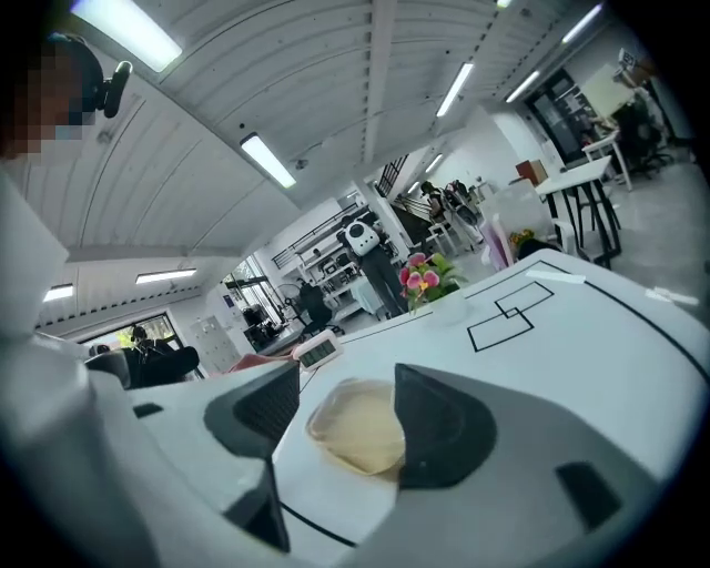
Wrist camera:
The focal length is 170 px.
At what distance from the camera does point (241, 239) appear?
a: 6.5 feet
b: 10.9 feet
b

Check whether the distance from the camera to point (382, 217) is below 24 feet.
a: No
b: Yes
b

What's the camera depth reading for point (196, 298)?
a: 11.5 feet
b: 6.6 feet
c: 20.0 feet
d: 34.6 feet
a

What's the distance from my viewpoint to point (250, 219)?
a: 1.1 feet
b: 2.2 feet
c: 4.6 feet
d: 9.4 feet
d

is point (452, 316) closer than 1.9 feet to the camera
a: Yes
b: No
a

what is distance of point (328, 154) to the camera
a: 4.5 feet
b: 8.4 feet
b

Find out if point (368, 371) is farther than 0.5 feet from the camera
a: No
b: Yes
b

